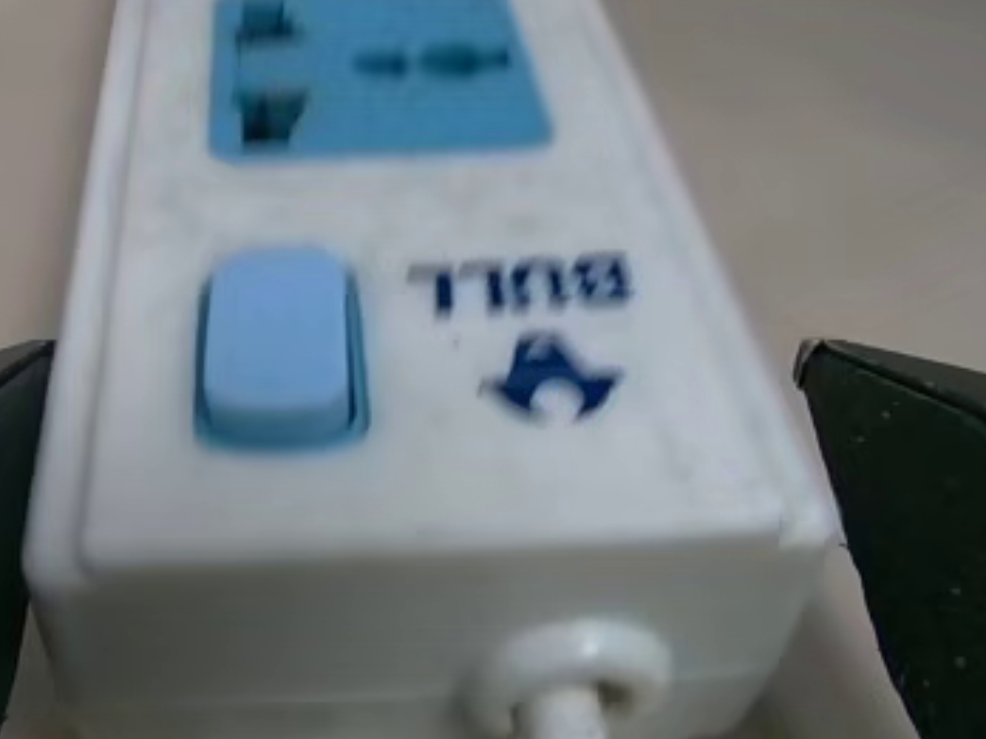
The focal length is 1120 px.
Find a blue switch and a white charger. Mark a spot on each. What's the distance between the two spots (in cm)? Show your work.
Blue switch: at (279, 386), depth ≈ 8.4 cm
White charger: at (423, 462), depth ≈ 8.3 cm
Gap in the image plane ≈ 1.2 cm
Depth gap = 8.4 - 8.3 = 0.1 cm
Straight-line distance = sqrt(gap in the image plane^2 + depth gap^2) = sqrt(1.2^2 + 0.1^2) = 1.2 cm
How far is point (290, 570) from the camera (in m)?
0.079
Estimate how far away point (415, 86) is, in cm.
12.0
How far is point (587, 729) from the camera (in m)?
0.085
